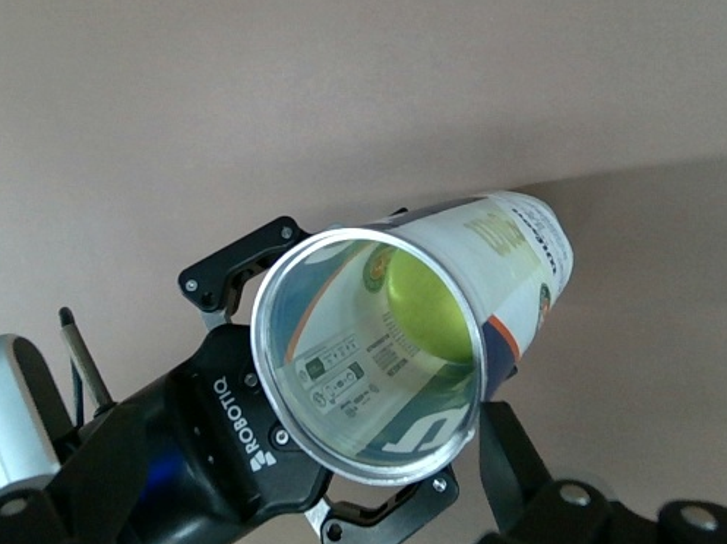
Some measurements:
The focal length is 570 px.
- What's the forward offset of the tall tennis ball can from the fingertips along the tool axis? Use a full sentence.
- The forward distance from the fingertips along the approach axis to the tall tennis ball can is 8.4 cm.
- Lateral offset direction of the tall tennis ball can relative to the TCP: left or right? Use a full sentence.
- To center on the tall tennis ball can, the arm must translate right.
